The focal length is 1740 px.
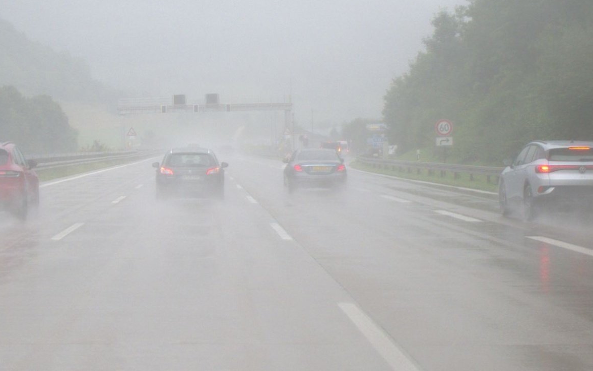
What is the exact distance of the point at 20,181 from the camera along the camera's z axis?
33.2 m

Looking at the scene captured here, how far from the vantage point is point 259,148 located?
33.8 m

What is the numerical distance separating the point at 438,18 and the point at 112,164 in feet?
22.5

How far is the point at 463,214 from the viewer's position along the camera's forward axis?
7622 cm

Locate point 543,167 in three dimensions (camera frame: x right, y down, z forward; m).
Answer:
(4.73, -0.34, 33.51)

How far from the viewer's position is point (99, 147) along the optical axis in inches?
1328

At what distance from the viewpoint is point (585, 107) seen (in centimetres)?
6302

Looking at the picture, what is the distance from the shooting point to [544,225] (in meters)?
32.9

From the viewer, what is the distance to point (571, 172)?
3302 centimetres

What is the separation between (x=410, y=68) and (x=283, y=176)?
10.6 feet

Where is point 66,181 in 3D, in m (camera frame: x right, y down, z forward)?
(-4.46, -0.08, 33.71)

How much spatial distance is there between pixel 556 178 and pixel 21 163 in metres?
10.3

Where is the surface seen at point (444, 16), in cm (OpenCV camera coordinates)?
(286, -324, 3371)

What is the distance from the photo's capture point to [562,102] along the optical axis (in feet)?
206

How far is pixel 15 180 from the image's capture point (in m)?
32.9
